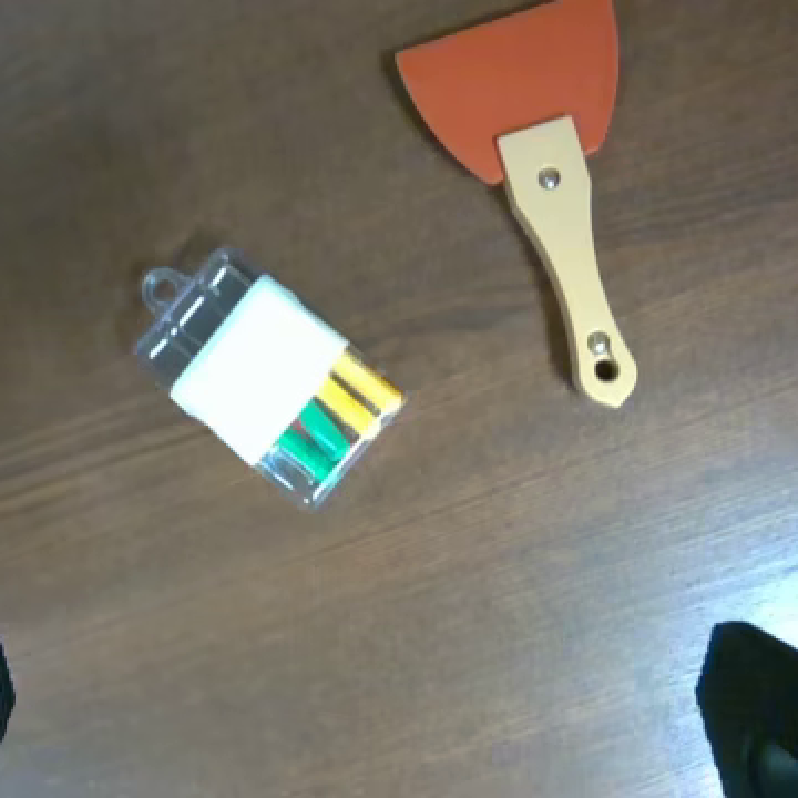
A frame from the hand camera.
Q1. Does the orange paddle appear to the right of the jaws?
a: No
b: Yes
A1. b

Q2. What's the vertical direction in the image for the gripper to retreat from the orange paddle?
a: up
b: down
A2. b

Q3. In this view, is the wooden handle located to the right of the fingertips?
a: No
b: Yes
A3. b

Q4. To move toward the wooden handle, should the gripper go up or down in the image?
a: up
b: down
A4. a

